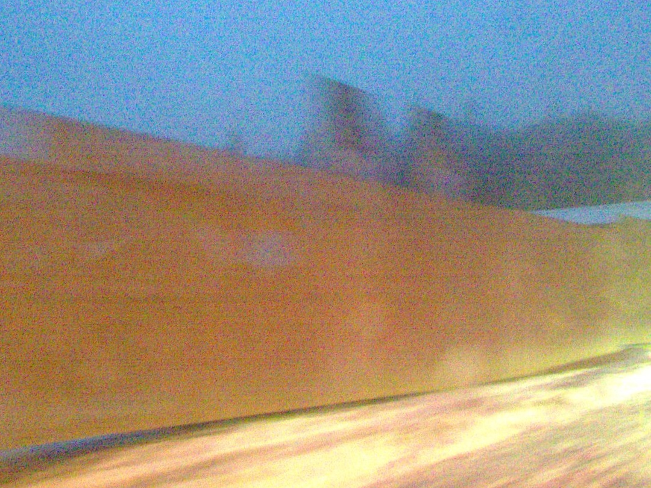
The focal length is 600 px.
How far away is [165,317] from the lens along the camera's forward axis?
4151 millimetres

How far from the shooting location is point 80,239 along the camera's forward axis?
381 cm

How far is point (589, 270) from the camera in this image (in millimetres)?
8754

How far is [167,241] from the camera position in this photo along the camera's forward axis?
4229 millimetres

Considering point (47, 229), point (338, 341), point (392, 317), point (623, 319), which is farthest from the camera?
point (623, 319)

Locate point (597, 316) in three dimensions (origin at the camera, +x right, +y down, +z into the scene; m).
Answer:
(3.94, 1.02, 8.88)

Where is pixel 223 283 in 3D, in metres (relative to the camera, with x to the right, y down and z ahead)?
(-0.78, 0.29, 4.54)

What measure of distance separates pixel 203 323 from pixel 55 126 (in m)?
1.65

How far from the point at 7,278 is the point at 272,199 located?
6.92 ft

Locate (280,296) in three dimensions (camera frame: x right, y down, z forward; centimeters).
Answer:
(-37, 41, 490)

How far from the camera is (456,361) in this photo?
255 inches

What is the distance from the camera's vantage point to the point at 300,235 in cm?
507

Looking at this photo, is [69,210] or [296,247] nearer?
[69,210]

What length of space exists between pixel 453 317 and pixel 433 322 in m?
0.37

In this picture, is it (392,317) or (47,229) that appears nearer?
(47,229)

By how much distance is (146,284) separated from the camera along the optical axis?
406cm

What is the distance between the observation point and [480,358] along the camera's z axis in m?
6.78

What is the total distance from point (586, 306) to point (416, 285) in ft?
12.3

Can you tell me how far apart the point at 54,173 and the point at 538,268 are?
602 cm

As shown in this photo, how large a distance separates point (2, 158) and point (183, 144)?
49.0 inches

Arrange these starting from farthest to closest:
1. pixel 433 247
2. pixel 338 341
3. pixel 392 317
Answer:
pixel 433 247
pixel 392 317
pixel 338 341

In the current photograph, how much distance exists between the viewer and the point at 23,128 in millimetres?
3603

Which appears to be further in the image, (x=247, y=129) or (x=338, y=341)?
(x=338, y=341)
